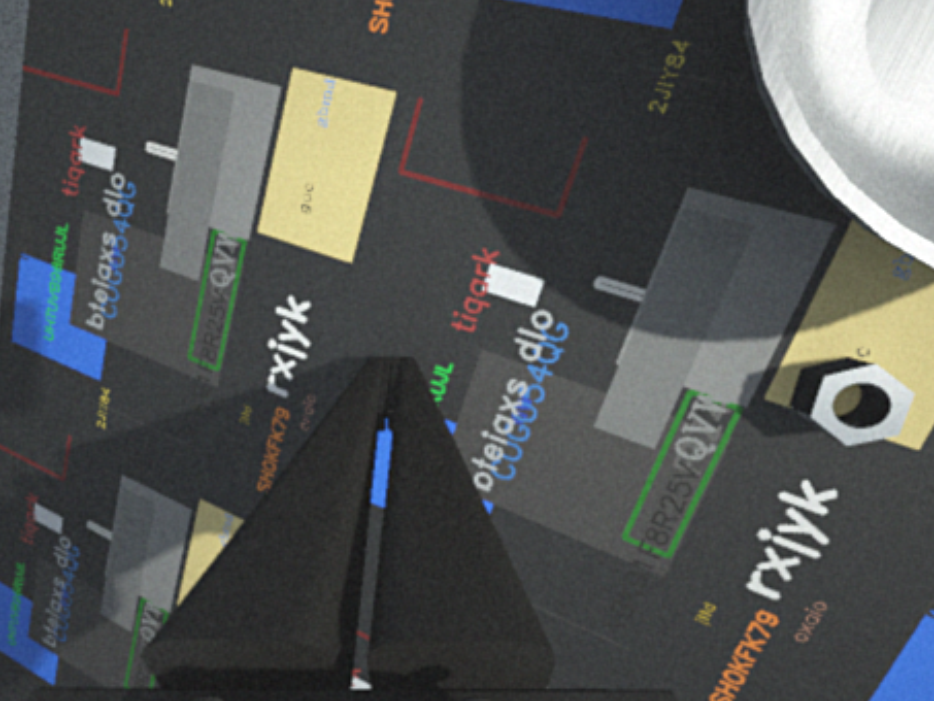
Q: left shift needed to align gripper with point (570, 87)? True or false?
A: false
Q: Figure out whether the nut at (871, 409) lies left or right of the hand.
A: Right for the nut at (871, 409).
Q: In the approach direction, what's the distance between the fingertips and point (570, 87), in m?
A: Approx. 0.024 meters.
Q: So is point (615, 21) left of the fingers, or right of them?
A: The answer is right.
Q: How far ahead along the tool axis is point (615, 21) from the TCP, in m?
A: Looks like 0.028 meters.
